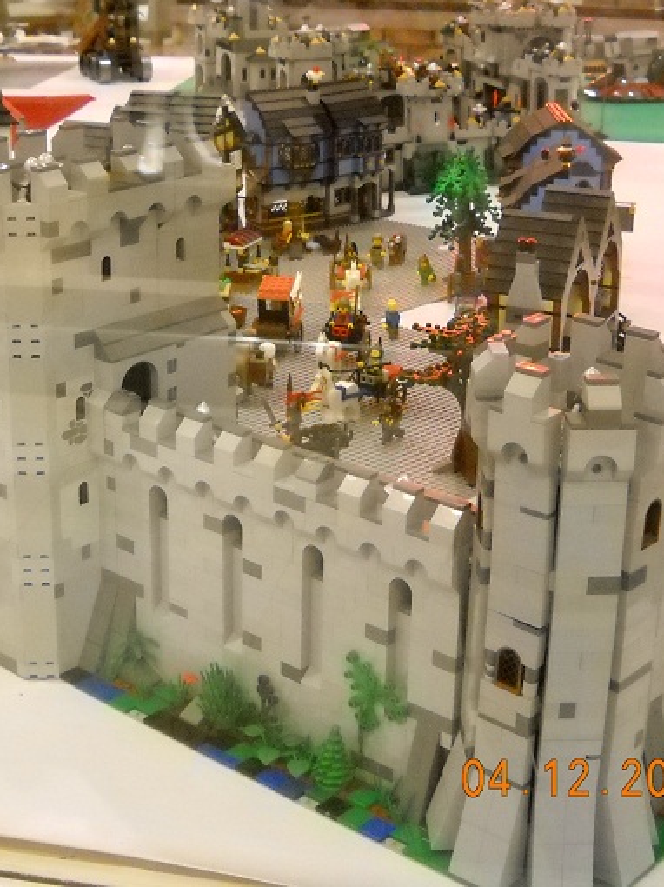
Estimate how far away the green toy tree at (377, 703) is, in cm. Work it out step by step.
Edges: (346, 654), (365, 744)
Physical size ≈ 5.2 cm
Apparent size = sqrt((365 - 346)^2 + (744 - 654)^2) = 92 px
Focal length ≈ 1650 px
Distance = focal length * physical size / apparent size = 1650 * 5.2 / 92 = 93.3 cm
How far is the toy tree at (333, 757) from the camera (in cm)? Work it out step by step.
Edges: (333, 728), (333, 795)
Physical size ≈ 3.8 cm
Apparent size = 795 - 728 = 67 px
Distance = focal length * physical size / apparent size = 1650 * 3.8 / 67 = 93.6 cm
